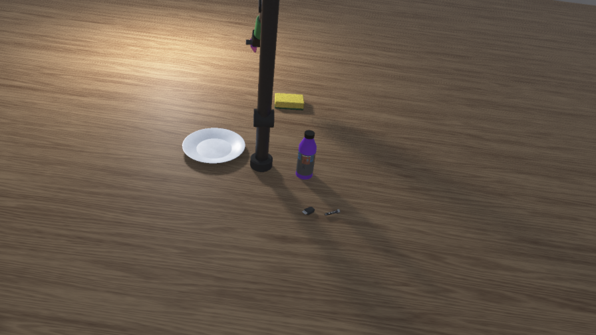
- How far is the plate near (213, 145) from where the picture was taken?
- The camera is 1.34 metres from the plate near (213, 145).
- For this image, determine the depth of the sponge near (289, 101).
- 1.58 metres.
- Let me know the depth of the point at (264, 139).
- The camera is 1.20 metres from the point at (264, 139).
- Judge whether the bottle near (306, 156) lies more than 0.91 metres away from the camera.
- yes
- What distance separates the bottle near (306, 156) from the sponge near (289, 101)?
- They're about 0.44 metres apart.
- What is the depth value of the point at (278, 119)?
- 1.52 metres, roughly.
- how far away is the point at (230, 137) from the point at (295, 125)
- They're about 0.26 metres apart.
